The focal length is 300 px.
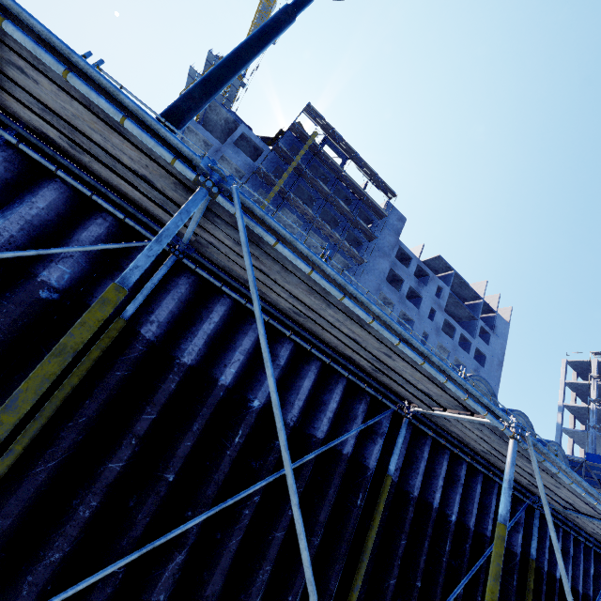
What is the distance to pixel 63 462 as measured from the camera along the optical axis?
270 centimetres

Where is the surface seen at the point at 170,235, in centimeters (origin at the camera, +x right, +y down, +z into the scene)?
(-81, -40, 186)

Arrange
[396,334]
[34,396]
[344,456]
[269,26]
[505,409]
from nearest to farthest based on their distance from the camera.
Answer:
[34,396]
[396,334]
[344,456]
[269,26]
[505,409]

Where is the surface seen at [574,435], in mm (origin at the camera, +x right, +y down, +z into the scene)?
(42643, 20992, 46812)

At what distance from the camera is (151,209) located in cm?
300

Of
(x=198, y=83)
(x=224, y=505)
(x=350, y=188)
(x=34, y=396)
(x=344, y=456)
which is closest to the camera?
(x=34, y=396)

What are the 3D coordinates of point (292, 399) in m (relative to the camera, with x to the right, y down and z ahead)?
(-0.10, 1.28, 3.88)

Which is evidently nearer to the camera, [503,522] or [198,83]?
[503,522]

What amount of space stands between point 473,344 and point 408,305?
1476 centimetres

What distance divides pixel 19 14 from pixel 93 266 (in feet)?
6.57

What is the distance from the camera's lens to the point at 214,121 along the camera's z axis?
33.6 meters

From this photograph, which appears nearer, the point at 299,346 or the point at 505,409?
the point at 299,346

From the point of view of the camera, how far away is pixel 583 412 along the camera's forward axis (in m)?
47.9

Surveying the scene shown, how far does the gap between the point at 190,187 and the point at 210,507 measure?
3.22 meters

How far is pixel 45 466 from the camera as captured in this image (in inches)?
102

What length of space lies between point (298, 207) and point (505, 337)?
42655mm

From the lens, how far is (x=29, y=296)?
2.74m

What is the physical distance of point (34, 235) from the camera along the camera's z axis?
2.91 meters

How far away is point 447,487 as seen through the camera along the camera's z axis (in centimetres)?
508

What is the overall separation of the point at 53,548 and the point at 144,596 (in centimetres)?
96

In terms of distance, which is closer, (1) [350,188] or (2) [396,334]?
(2) [396,334]

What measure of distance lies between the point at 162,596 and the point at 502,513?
339 centimetres

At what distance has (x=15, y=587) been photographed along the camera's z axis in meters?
2.43
